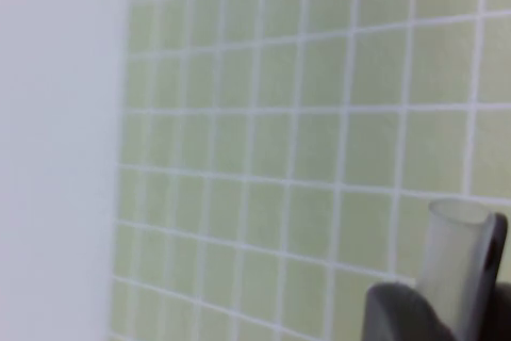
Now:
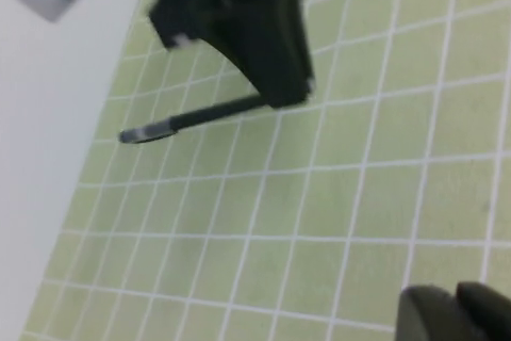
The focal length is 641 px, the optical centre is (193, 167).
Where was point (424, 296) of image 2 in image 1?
on the gripper
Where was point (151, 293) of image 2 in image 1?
[288, 141]
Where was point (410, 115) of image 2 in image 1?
out of view
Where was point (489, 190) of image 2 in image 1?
out of view
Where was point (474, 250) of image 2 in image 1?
out of view
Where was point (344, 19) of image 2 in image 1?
out of view
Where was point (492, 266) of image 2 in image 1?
out of view
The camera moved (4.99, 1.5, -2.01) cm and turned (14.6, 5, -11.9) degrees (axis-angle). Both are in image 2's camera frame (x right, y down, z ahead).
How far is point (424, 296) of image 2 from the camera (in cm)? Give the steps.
In image 1: it moves with the camera, so can't triangulate
Estimated depth ≈ 10.4 cm
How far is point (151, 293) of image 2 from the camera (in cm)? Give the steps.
In image 1: (288, 141)
Lens distortion: small
With the camera's turn undone = (288, 141) rotated by (-14.6, -5, 11.9) degrees = (219, 320)
Shift in x = 219 - 151 = 68 px
Pixels from centre = 219 - 193 = 26 px
Depth = (focal length · move right - pixels from centre · move ahead) / shift = (641 · 4.99 - 26 · (-2.01)) / 68 = (3198.59 - (-52.26)) / 68 = 3250.85 / 68 = 47.8 cm
